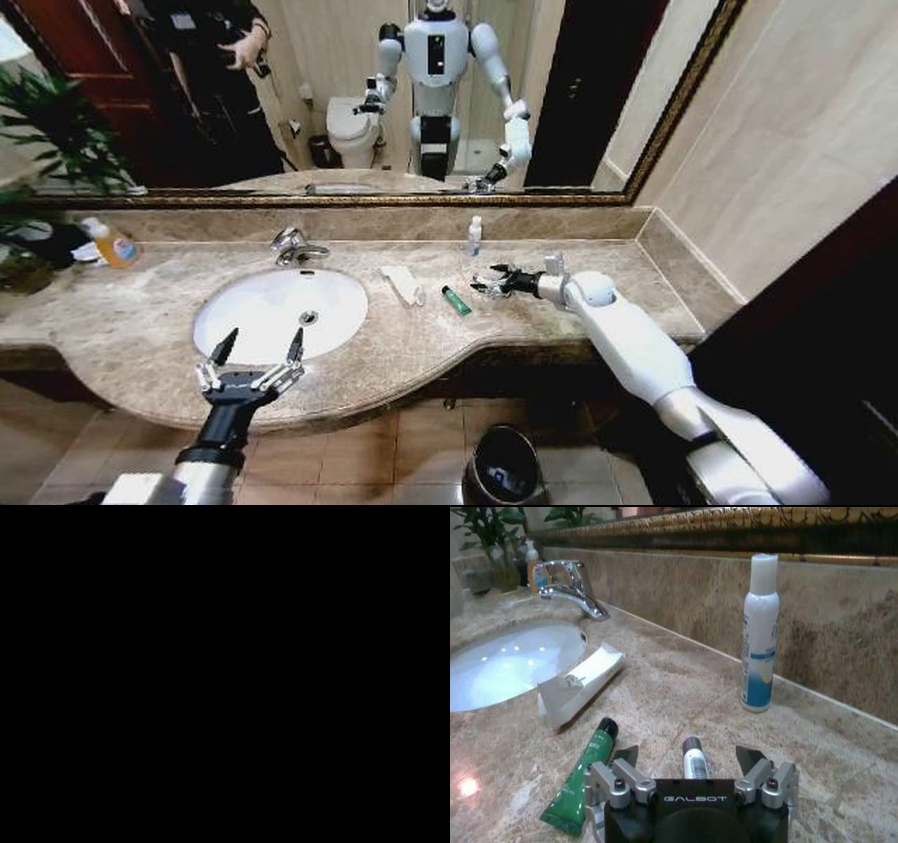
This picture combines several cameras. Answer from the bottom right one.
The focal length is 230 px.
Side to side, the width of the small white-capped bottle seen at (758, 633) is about 36 millimeters.
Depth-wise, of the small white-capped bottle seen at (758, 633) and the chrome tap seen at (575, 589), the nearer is the small white-capped bottle.
